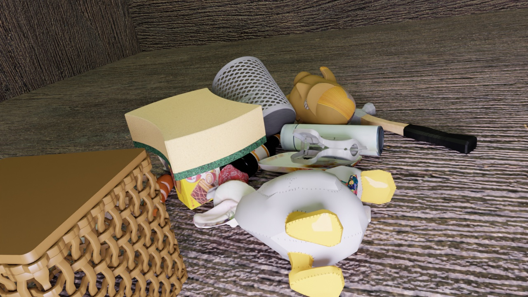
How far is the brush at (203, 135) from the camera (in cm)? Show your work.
Edges: (135, 146), (260, 105)
Actual span across the view: about 26.0 cm
Span in pixels = sqrt((260 - 135)^2 + (146 - 105)^2) = 132 px
Focal length: about 380 px
Depth = focal length * actual span / span in pixels = 380 * 26.0 / 132 = 74.8 cm
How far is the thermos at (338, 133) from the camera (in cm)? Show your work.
Edges: (280, 137), (383, 140)
Actual span across the view: about 23.7 cm
Span in pixels = sqrt((383 - 280)^2 + (140 - 137)^2) = 103 px
Depth = focal length * actual span / span in pixels = 380 * 23.7 / 103 = 87.4 cm
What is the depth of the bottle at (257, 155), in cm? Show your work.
Edges: (233, 166), (279, 134)
Actual span across the view: about 13.1 cm
Span in pixels = sqrt((279 - 233)^2 + (166 - 134)^2) = 56 px
Depth = focal length * actual span / span in pixels = 380 * 13.1 / 56 = 88.9 cm
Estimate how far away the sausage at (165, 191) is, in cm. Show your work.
Edges: (161, 176), (156, 216)
Actual span across the view: about 8.4 cm
Span in pixels = sqrt((161 - 156)^2 + (216 - 176)^2) = 40 px
Depth = focal length * actual span / span in pixels = 380 * 8.4 / 40 = 79.8 cm
